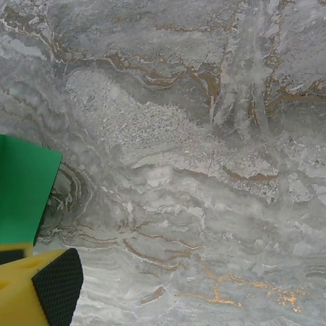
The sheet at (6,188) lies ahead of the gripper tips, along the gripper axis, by 0.184m.
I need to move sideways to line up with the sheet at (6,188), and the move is 0.208m left.
